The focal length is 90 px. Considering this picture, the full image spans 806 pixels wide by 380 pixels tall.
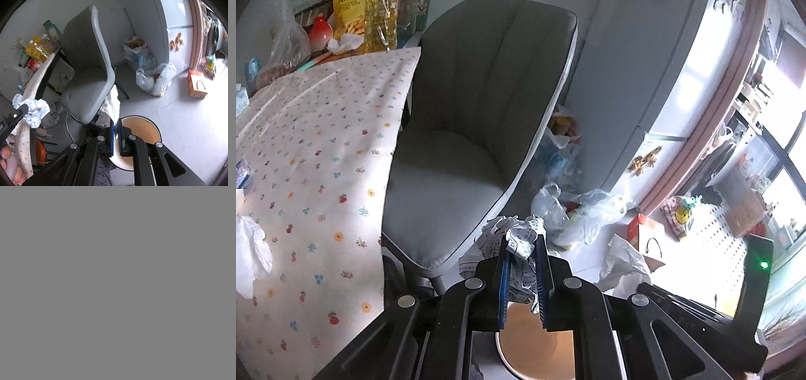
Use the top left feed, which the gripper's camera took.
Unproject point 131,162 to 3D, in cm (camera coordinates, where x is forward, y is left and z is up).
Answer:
(33.8, -8.7, -31.3)

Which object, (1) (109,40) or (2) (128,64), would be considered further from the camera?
(2) (128,64)

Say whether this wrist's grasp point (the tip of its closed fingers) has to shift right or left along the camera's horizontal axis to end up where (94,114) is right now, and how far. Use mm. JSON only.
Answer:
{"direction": "left", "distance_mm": 113}

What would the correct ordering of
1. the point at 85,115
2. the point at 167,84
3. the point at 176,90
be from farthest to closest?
the point at 176,90 → the point at 167,84 → the point at 85,115

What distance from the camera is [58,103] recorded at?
129.9 cm

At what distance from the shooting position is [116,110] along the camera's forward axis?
0.12 m

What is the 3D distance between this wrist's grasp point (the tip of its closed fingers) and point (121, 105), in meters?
0.78

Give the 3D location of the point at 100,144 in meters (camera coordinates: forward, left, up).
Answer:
(0.072, 0.012, -0.042)

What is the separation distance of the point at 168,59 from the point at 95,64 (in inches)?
23.85

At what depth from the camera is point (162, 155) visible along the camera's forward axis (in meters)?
0.05

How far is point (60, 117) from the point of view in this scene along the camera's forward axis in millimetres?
1213

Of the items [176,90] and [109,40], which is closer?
[176,90]

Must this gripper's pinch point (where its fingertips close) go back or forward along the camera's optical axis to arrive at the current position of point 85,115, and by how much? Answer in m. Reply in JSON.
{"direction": "forward", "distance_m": 0.316}

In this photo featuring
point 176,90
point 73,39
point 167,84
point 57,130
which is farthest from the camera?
point 57,130

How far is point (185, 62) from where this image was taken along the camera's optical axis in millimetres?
642

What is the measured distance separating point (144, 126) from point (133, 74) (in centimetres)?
77.6

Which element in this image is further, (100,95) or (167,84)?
(167,84)

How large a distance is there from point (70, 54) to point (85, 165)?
77.0 centimetres

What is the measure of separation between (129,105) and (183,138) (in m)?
0.62

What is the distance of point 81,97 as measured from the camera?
1.733 ft

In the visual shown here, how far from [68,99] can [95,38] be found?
0.45 meters

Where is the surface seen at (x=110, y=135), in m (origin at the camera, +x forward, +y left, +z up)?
(0.085, 0.004, -0.039)

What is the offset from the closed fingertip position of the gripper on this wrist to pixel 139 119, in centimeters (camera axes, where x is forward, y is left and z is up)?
(23.5, -10.9, -5.5)

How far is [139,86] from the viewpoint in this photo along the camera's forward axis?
2.532 ft

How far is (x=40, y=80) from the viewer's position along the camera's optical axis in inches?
10.42

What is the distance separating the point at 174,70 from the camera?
0.50 m

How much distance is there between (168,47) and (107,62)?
0.49 m
